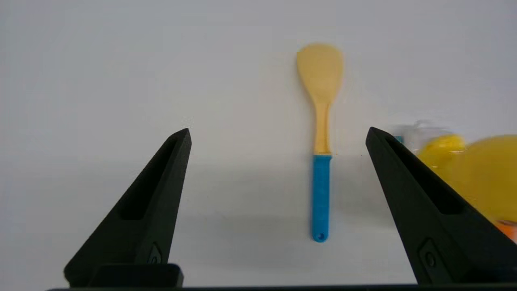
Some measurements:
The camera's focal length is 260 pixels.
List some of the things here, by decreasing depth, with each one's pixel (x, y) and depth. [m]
- yellow plastic object: [320, 66]; 0.233 m
- wooden spatula: [320, 66]; 0.233 m
- yellow plastic object: [484, 172]; 0.140 m

